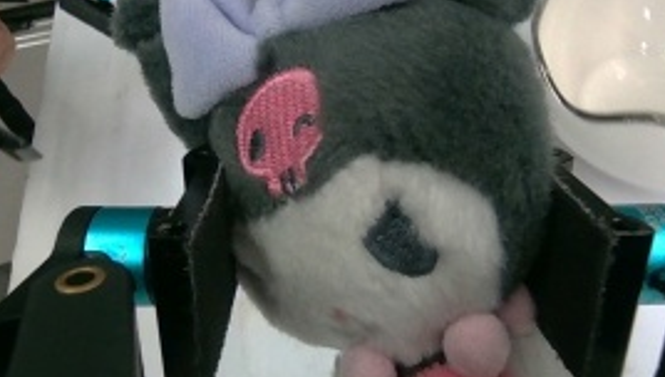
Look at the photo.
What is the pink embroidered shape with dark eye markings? It is a skull emblem.
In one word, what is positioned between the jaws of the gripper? Plush
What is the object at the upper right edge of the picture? A rounded white object
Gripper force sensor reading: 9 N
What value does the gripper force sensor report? The gripper force sensor reports 9 N.
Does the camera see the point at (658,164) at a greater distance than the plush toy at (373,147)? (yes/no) yes
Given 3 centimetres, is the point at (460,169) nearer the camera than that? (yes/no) no
